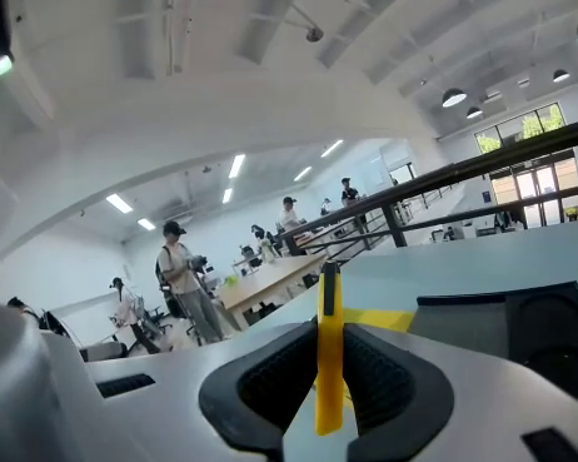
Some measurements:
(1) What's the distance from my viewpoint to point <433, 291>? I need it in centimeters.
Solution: 37 centimeters
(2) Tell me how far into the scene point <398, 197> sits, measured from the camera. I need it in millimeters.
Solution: 867 millimeters
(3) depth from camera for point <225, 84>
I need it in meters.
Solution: 2.17 meters
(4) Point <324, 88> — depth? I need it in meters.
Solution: 2.93 meters
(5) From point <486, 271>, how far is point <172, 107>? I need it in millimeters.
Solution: 2876 millimeters
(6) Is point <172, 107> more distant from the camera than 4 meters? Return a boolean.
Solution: false
